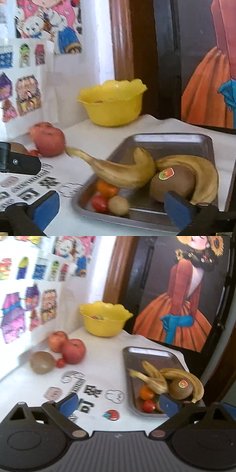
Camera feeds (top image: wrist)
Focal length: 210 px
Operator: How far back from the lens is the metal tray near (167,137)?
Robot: 476mm
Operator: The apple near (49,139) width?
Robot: 73mm
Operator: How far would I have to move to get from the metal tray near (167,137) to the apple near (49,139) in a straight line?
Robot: 273mm
